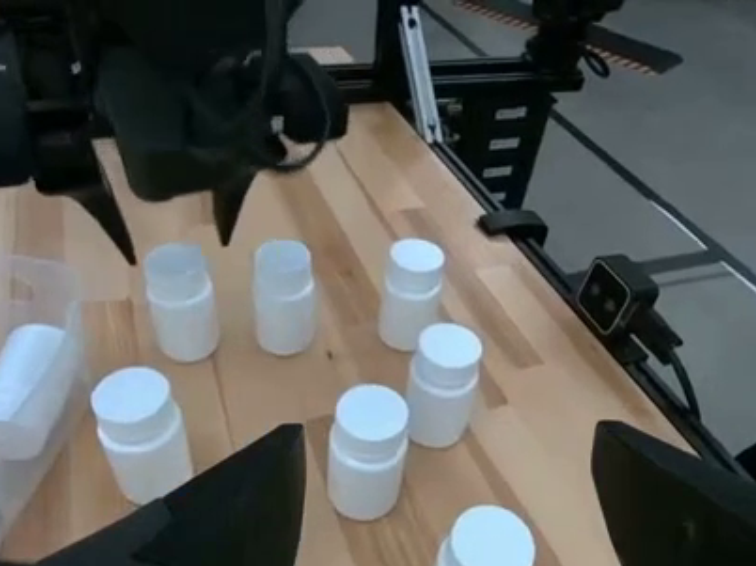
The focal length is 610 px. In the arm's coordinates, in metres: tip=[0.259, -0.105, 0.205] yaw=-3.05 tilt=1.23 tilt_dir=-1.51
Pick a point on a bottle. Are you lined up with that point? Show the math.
Bottle: at (486, 551)
Spot straight below the gripper: below the image
Error right in the image ≈ 0.039 m
Error up in the image ≈ 0.066 m
Image right, in the arm's axes = (cos(yaw), sin(yaw)) = (cos(-3.05), sin(-3.05)) = (-0.996, -0.091)
Image up, in the arm's axes = (-sin(yaw), cos(yaw)) = (0.091, -0.996)
Move = error right × image right + error up × image up = 0.039 × (-0.996, -0.091) + 0.066 × (0.091, -0.996) = (-0.033, -0.069) m
New position = tip + move = (0.259, -0.105) + (-0.033, -0.069) = (0.226, -0.174) m
Distance to move = √((-0.033)² + (-0.069)²) = 0.076 m
Lined up (within 0.02 m)? 0.076 ≥ 0.02, so no
